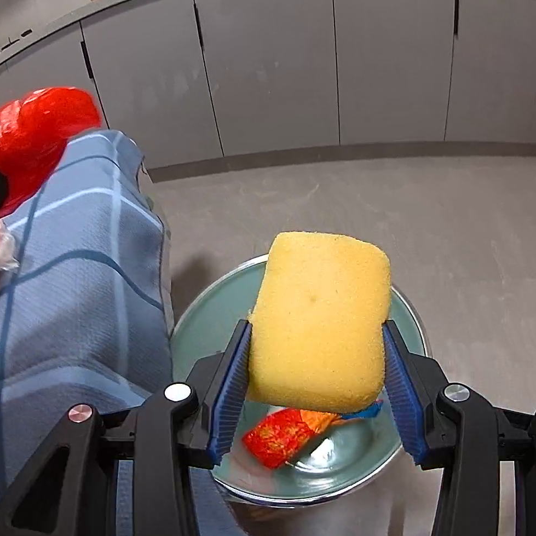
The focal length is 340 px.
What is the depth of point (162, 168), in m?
1.197
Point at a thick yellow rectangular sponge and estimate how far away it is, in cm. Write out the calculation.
Location: (321, 322)
Opposite edges: (248, 316), (382, 327)
Span in the image = √((382 − 248)² + (327 − 316)²) = 134 px
Physical span ≈ 4.7 cm
Distance = focal length × physical span / span in the image = 340 × 4.7 / 134 = 11.9 cm
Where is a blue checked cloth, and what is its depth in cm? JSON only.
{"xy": [56, 281], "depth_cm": 18.3}
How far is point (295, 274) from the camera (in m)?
0.128
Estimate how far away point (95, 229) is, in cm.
23.1
